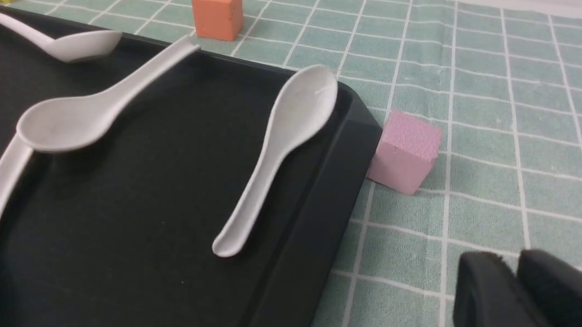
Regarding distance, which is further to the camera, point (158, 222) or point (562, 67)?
point (562, 67)

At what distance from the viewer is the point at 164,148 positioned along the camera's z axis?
33.9 cm

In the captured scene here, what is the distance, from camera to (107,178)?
0.317 m

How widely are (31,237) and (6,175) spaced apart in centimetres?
4.7

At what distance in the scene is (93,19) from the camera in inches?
19.23

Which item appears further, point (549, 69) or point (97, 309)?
point (549, 69)

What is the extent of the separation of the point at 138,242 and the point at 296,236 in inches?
3.55

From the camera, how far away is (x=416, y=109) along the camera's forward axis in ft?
1.300

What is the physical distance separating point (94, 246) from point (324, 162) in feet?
0.460

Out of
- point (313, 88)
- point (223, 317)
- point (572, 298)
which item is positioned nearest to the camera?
point (572, 298)

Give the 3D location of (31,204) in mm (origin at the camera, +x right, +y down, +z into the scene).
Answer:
(-153, 24, 298)

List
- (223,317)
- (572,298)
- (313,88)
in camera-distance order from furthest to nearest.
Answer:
(313,88) → (223,317) → (572,298)

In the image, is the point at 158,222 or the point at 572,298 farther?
the point at 158,222

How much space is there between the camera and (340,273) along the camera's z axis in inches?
10.86

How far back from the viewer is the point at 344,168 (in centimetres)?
29.9

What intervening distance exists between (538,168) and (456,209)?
0.259 ft

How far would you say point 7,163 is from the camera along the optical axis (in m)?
0.308

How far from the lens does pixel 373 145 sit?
0.314 metres

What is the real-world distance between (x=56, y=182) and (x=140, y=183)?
0.051 meters

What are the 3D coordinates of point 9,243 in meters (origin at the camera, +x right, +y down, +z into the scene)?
(-0.154, 0.044, 0.276)

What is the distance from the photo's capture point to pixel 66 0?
517 millimetres

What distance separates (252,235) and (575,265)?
185 mm

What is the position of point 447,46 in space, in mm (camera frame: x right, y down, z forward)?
(148, -111, 475)
